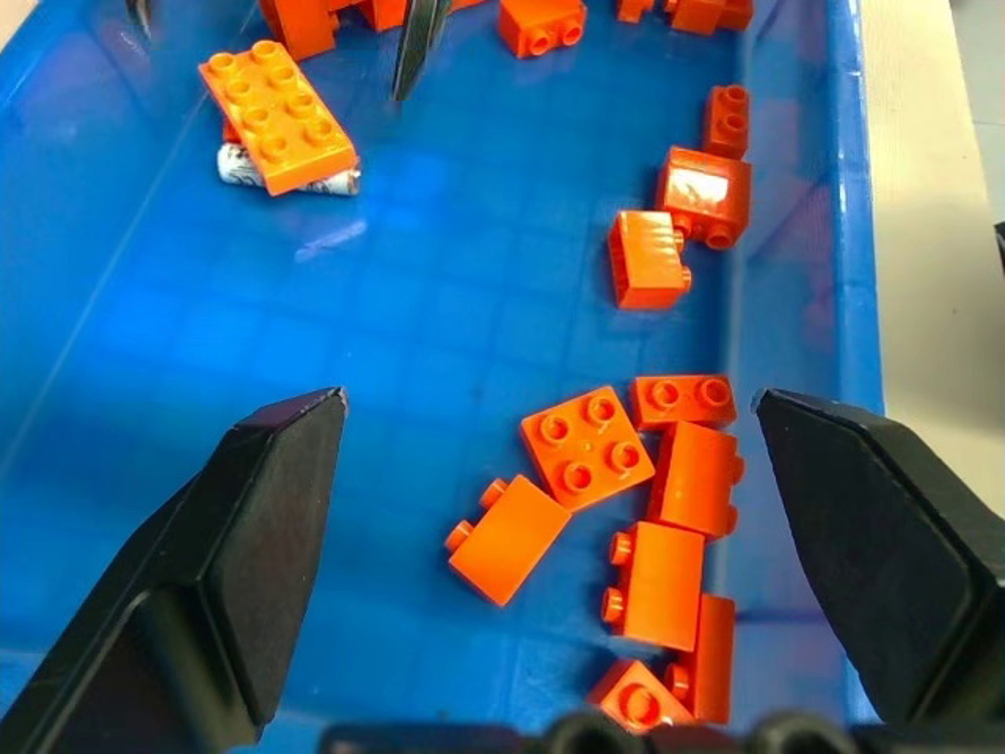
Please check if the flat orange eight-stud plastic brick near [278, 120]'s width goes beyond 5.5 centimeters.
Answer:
No
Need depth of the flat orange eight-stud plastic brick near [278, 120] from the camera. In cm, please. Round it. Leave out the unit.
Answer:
20
